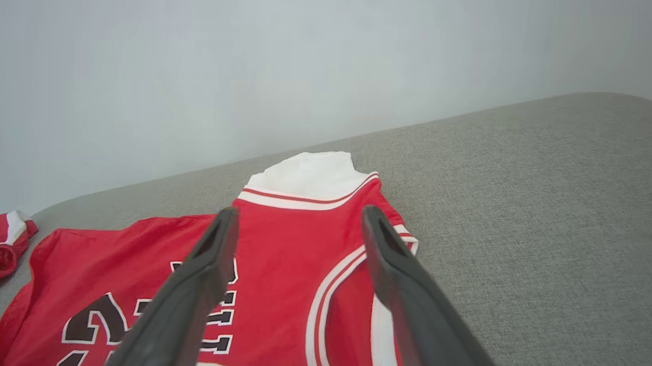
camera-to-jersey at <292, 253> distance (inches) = 9.7
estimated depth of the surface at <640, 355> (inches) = 6.0
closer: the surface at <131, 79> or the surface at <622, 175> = surface at <622, 175>
